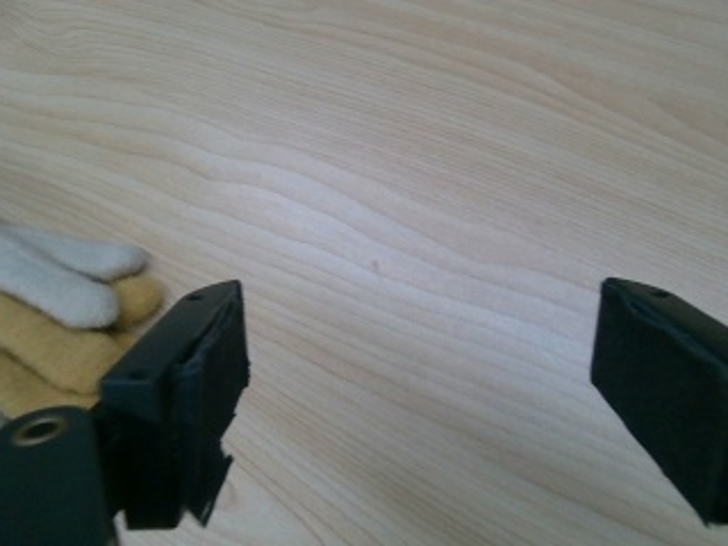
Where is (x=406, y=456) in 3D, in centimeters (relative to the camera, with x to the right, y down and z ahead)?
(1.5, 6.5, 17.5)

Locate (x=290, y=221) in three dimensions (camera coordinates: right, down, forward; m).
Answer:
(-0.033, -0.023, 0.224)

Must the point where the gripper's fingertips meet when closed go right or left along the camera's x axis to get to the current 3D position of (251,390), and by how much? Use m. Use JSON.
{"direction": "left", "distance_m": 0.055}

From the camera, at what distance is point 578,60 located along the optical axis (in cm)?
25.0

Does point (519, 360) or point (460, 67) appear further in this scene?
point (460, 67)

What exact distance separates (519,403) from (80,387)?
0.514 feet

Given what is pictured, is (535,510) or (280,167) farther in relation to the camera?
(280,167)

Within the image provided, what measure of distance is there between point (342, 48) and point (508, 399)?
204 millimetres

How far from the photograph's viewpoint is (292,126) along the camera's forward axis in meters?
0.250

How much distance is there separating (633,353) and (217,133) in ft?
0.736

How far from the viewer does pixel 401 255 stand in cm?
21.0

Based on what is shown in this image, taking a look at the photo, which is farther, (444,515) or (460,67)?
(460,67)

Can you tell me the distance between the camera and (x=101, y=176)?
248 mm

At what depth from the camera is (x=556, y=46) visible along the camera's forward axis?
0.839 ft

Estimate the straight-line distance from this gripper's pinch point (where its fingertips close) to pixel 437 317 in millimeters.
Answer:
87

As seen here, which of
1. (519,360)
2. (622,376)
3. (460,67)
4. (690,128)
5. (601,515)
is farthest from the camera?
(460,67)

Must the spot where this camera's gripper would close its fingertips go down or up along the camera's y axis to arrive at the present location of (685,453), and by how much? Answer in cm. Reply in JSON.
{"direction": "down", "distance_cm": 2.1}

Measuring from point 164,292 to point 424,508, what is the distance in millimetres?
137

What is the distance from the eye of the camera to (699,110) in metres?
0.228

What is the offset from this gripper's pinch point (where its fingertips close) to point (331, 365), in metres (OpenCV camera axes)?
(-0.024, 0.029, 0.080)

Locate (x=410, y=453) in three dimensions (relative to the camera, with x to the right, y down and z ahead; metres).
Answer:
(0.017, 0.064, 0.175)

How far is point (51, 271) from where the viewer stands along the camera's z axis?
0.196 metres

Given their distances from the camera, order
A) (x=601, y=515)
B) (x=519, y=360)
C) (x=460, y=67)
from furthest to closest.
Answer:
(x=460, y=67) → (x=519, y=360) → (x=601, y=515)

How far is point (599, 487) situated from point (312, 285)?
0.129 m

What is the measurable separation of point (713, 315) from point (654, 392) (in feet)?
0.452

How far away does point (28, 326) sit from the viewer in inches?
7.15

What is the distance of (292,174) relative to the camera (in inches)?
9.29
